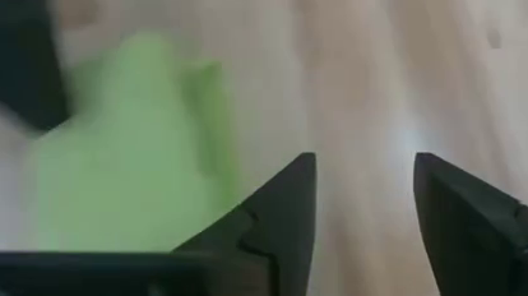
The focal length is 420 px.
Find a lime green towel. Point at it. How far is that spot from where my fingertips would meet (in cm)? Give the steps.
Where the fingertips would meet: at (365, 167), depth ≈ 10.9 cm
Lime green towel: at (135, 163), depth ≈ 17.2 cm
Forward = object depth - fingertip depth = 17.2 - 10.9 = 6.3 cm
Right of the fingertips ≈ -8.9 cm
Down from the fingertips ≈ 1.0 cm
Distance = sqrt(forward^2 + right^2 + down^2) = sqrt(6.3^2 + (-8.9)^2 + 1.0^2) = 10.9 cm
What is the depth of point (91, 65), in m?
0.185
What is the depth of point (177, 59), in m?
0.187
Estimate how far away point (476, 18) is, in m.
0.199
